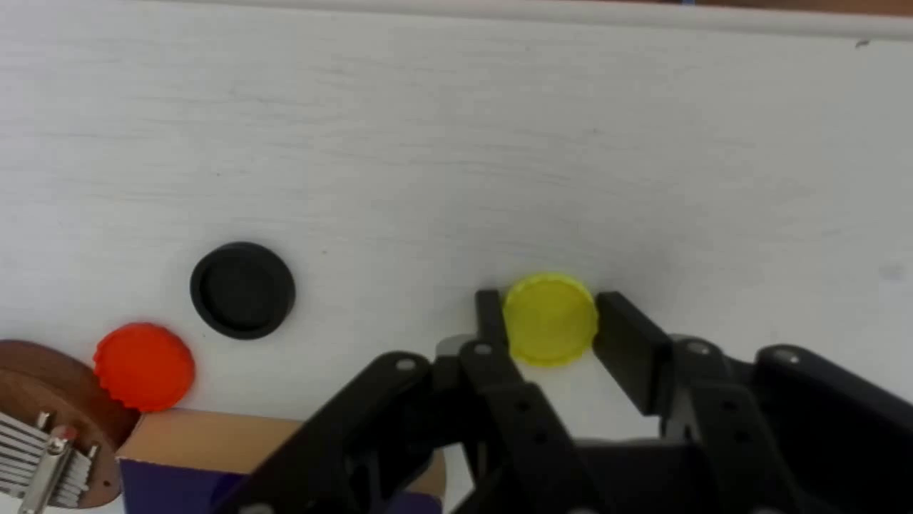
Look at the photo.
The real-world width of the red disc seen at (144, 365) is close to 3.2 cm.
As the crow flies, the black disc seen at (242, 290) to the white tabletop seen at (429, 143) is 7.7 cm.
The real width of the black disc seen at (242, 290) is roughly 3.2 cm.
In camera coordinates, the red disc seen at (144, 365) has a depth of 18.0 cm.
